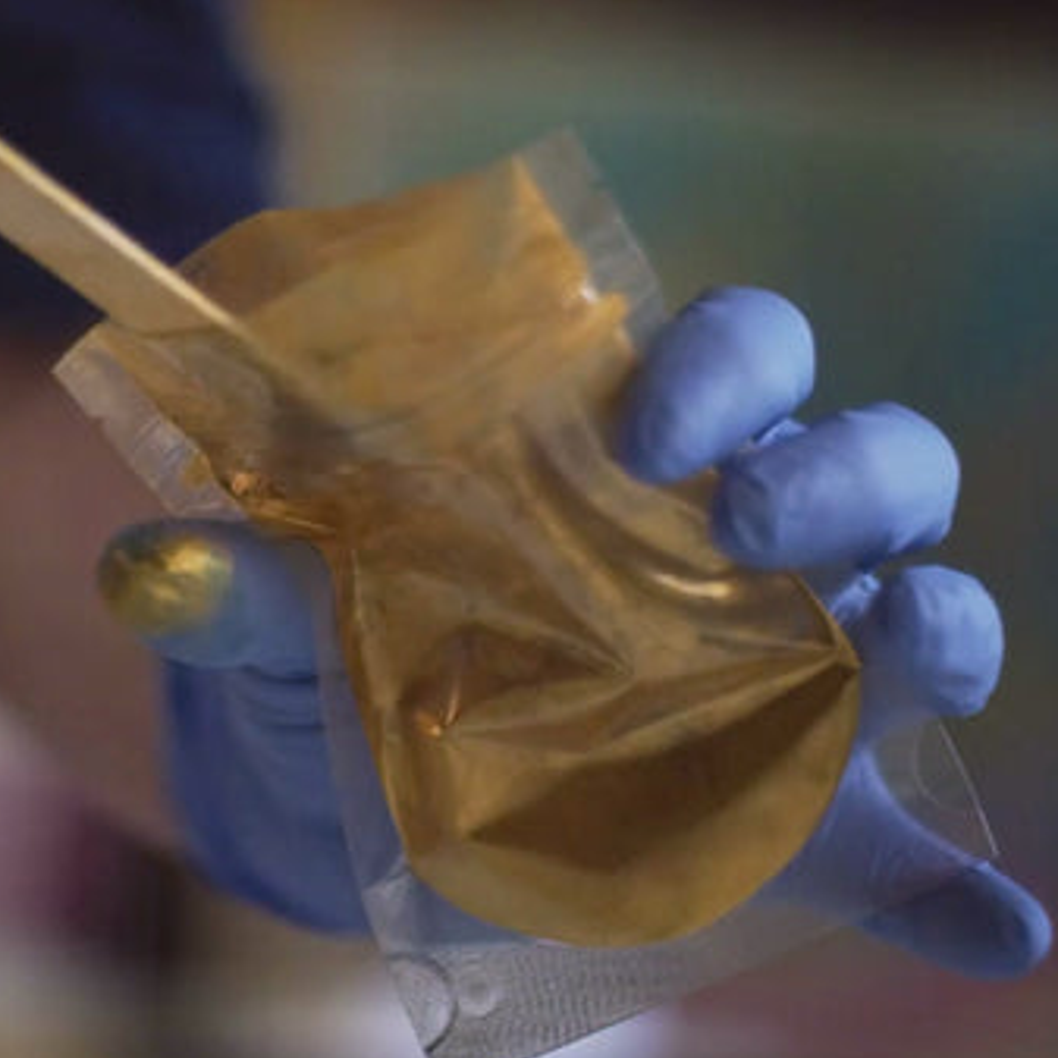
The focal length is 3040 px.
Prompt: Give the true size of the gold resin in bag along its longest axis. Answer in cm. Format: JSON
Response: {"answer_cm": 10.5}

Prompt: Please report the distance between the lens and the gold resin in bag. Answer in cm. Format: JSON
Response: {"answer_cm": 38.1}

